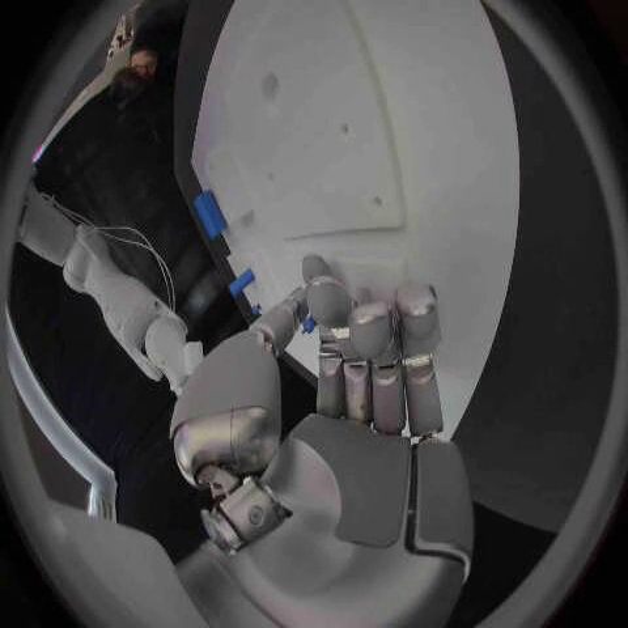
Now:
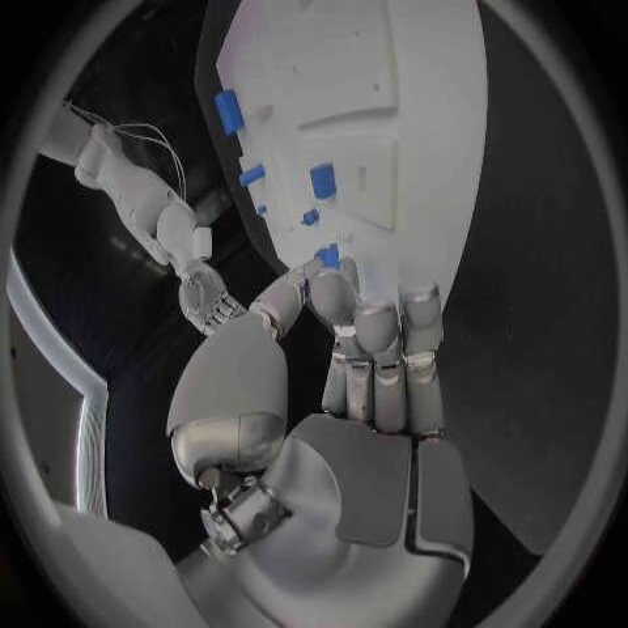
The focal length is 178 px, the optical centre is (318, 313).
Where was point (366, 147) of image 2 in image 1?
[371, 268]
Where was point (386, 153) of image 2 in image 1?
[396, 276]
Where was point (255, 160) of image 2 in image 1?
[243, 263]
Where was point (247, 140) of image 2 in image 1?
[232, 240]
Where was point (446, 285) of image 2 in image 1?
[468, 385]
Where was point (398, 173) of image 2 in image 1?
[409, 290]
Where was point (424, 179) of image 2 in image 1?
[440, 296]
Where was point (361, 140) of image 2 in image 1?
[363, 259]
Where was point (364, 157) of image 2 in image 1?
[369, 279]
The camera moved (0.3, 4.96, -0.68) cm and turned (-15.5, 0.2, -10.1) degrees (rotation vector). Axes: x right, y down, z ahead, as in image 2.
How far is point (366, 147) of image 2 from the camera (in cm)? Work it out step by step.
Same point in image 1: (371, 268)
Lens distortion: too large to triangulate
Estimated depth ≈ 9.9 cm
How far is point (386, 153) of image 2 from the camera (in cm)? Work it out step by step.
Same point in image 1: (396, 276)
Lens distortion: too large to triangulate
Estimated depth ≈ 9.1 cm
